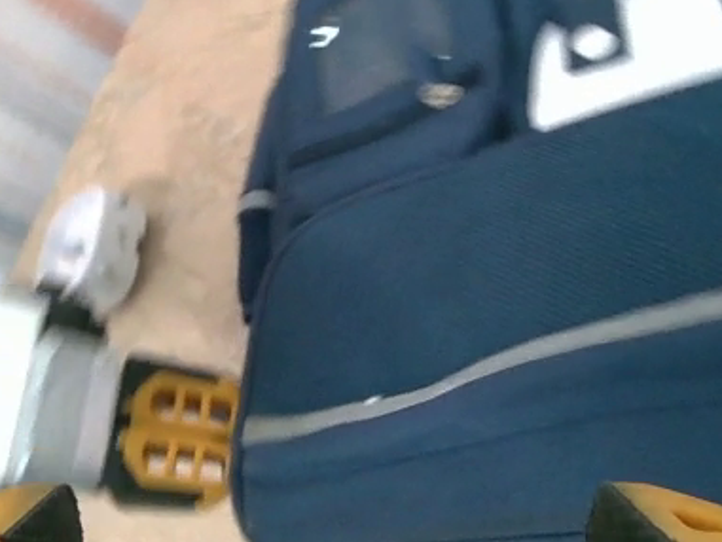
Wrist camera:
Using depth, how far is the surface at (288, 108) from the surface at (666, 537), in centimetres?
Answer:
35.9
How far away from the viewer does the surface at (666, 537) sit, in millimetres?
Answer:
77
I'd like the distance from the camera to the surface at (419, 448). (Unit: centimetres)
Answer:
23.4
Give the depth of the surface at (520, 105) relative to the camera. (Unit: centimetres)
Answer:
31.6
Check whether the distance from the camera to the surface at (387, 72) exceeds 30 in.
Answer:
No.
